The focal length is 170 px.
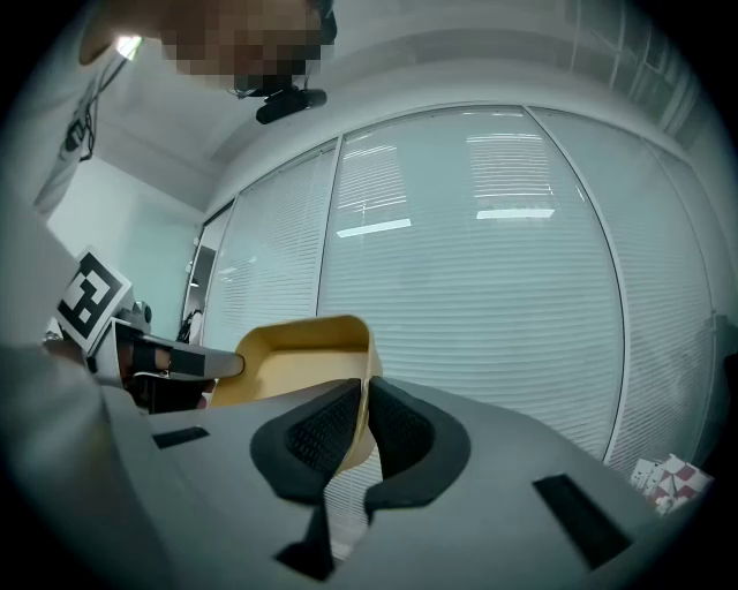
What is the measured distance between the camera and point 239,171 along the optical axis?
1450mm

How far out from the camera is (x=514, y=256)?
0.422m

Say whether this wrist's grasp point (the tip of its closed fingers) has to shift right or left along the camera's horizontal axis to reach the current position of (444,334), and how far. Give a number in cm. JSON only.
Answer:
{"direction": "right", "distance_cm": 23.0}

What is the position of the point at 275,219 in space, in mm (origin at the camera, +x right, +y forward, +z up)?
(-524, 901, 402)

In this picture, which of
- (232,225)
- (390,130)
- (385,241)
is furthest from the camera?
(232,225)

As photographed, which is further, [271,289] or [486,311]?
[271,289]

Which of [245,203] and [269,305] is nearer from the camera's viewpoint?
[269,305]

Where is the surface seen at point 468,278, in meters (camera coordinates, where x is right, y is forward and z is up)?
(0.301, 0.467, 0.032)

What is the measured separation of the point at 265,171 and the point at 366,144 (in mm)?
876

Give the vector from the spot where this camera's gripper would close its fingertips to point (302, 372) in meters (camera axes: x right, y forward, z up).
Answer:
(-0.053, 0.044, -0.027)

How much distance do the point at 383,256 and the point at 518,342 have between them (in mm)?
490

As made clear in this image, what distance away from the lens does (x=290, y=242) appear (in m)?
0.793

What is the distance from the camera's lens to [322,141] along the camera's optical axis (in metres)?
0.901

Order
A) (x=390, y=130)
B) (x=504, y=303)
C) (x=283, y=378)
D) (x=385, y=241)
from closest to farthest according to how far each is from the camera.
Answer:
(x=283, y=378)
(x=504, y=303)
(x=385, y=241)
(x=390, y=130)

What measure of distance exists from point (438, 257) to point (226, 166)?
3.106 m

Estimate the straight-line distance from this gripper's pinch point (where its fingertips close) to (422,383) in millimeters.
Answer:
442

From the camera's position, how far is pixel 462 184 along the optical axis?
1.733 ft

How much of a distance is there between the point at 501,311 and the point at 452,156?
62.8 cm

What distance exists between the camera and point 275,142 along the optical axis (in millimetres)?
1270

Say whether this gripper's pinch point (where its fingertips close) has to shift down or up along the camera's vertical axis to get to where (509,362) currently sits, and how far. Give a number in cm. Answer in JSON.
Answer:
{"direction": "down", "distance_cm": 14.7}

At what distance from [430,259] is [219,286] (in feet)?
4.310

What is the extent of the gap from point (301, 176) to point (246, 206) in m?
0.579

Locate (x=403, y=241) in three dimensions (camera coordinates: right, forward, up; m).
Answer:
(0.125, 0.571, 0.162)

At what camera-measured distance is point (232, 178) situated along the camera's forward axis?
1.490 metres

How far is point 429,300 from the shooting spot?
499mm

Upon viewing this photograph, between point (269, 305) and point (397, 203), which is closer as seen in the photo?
point (397, 203)

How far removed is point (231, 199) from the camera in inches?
51.17
